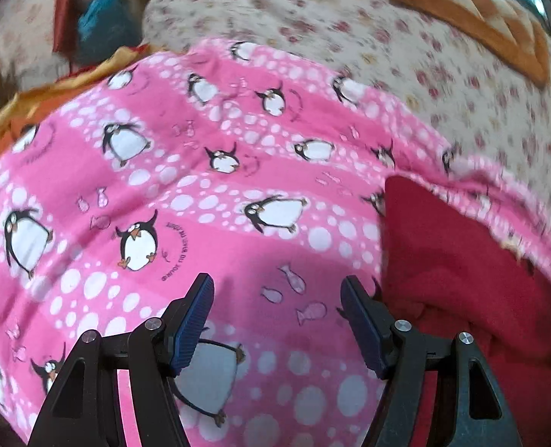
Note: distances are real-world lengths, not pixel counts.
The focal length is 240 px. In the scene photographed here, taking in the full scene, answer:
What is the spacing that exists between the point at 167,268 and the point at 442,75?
46.9 cm

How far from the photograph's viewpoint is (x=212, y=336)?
0.119m

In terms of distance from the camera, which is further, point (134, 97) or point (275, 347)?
point (134, 97)

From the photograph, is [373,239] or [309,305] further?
[373,239]

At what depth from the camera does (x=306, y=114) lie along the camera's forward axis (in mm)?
320

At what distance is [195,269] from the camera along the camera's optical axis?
0.160 meters

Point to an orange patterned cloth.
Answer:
(481, 23)

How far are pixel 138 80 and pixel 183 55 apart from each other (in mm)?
100

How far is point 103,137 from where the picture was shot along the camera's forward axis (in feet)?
0.575

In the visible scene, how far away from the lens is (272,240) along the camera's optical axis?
177mm

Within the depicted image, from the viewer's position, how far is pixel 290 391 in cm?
10.2

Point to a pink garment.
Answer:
(187, 201)

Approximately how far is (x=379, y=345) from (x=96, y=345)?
99mm

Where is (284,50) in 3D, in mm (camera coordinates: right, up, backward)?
(15, 299, -326)

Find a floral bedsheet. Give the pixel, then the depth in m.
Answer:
[412, 72], 0.280 m

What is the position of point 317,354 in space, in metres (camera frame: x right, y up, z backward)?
(0.024, -0.076, -0.120)

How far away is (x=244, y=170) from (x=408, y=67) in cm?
32.4

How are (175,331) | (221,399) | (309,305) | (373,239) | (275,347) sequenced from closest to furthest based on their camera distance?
(175,331), (221,399), (275,347), (309,305), (373,239)

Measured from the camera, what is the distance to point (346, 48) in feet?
1.014

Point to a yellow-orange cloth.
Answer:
(69, 84)

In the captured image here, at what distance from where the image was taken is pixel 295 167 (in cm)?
27.0
